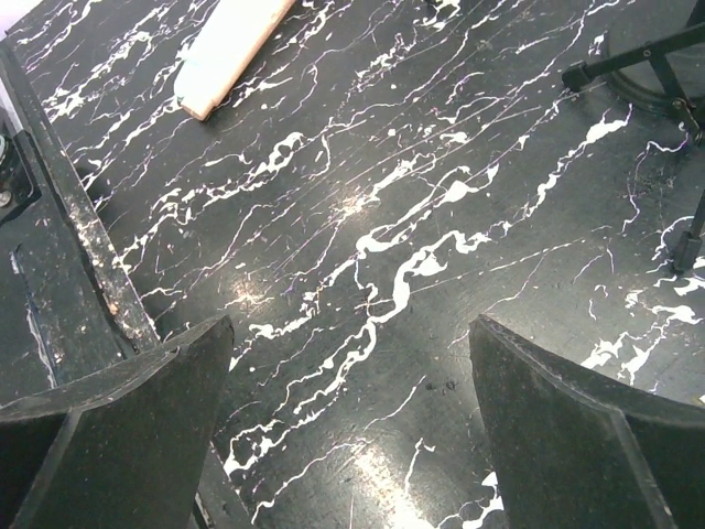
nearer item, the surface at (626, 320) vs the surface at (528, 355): The surface at (528, 355)
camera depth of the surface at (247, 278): 13.7 inches
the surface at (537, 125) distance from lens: 12.6 inches
